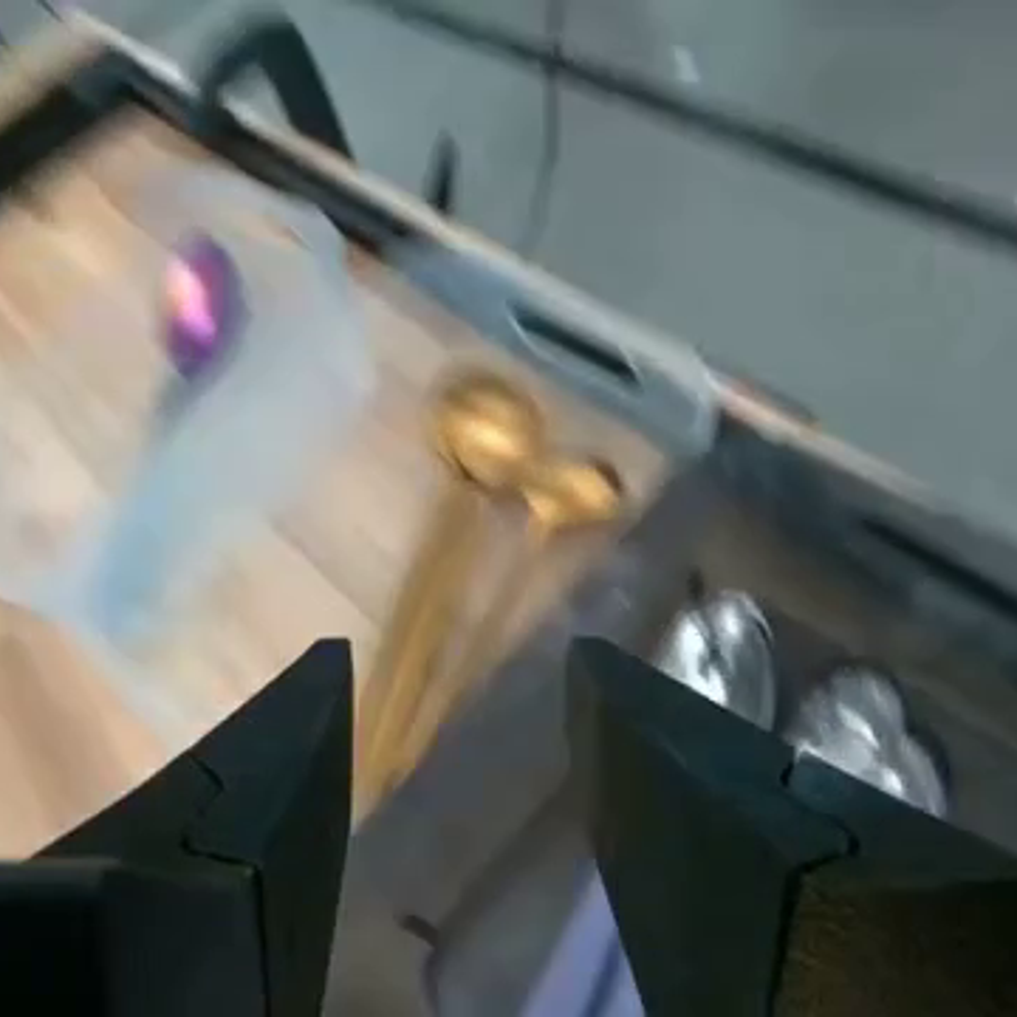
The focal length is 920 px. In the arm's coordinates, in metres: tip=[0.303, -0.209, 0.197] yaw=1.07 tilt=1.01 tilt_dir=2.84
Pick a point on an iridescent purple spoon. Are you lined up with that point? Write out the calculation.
Iridescent purple spoon: at (196, 286)
Spot straight below the gripper: (631, 971)
Gap right in the image ~ -0.155 m
Gap up in the image ~ 0.291 m
Image right, in the arm's axes = (cos(yaw), sin(yaw)) = (cos(1.07), sin(1.07)) = (0.480, 0.877)
Image up, in the arm's axes = (-sin(yaw), cos(yaw)) = (-0.877, 0.480)
Move = gap right * image right + gap up * image up = -0.155 * (0.480, 0.877) + 0.291 * (-0.877, 0.480) = (-0.330, 0.004) m
Goal = tip + move = (0.303, -0.209) + (-0.330, 0.004) = (-0.027, -0.205) m
Length of the move = sqrt((-0.330)**2 + 0.004**2) = 0.330 m
Lined up (within 0.02 m)? 0.330 >= 0.02, so no
